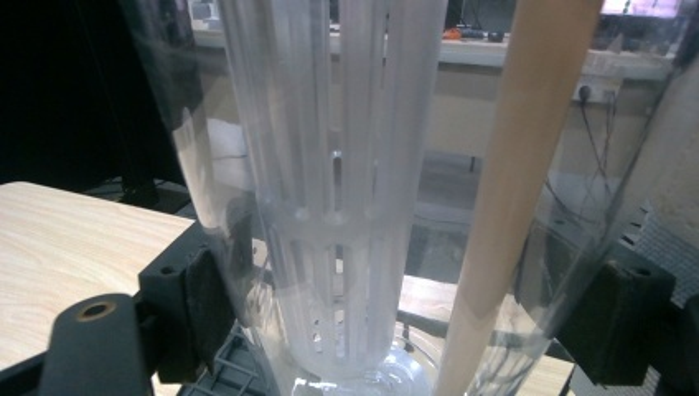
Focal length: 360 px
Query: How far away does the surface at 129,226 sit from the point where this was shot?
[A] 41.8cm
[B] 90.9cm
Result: A
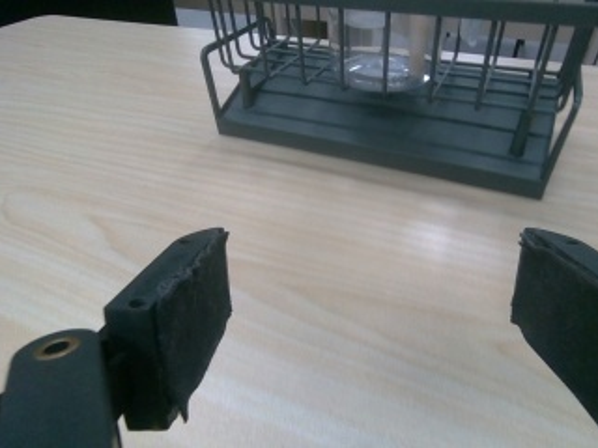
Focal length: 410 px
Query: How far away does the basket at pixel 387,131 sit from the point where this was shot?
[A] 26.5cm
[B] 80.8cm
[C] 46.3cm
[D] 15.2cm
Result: A
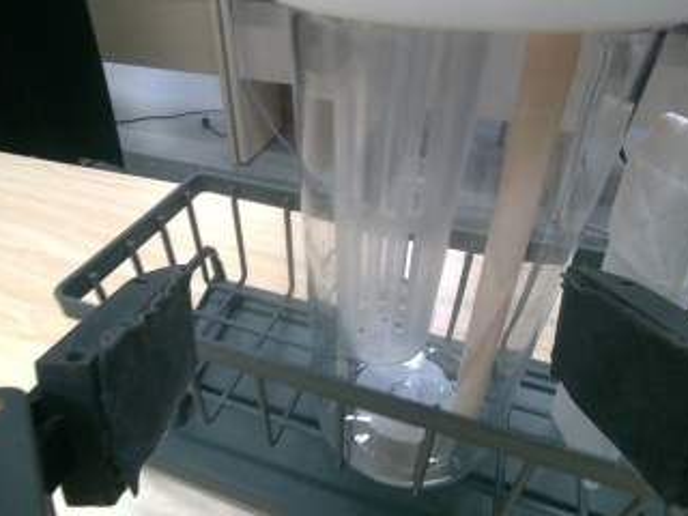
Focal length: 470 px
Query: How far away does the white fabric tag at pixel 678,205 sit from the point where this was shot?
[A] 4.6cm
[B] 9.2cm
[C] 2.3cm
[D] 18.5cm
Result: B
